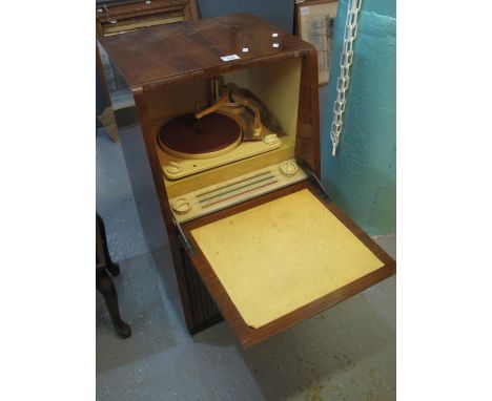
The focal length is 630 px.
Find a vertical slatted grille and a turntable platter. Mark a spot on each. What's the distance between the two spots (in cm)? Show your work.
Vertical slatted grille: at (199, 298), depth ≈ 196.0 cm
Turntable platter: at (200, 138), depth ≈ 179.2 cm
Difference in the image plane ≈ 48.6 cm
Depth difference = 196.0 - 179.2 = 16.8 cm
Distance = √(difference in the image plane² + depth difference²) = √(48.6² + 16.8²) = 51.4 cm
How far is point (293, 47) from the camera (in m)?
1.59
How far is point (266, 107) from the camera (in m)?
1.88
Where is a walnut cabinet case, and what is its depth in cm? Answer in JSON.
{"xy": [244, 190], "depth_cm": 172.9}
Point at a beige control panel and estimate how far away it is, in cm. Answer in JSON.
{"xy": [236, 190], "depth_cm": 172.8}
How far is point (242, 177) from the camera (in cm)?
176.5
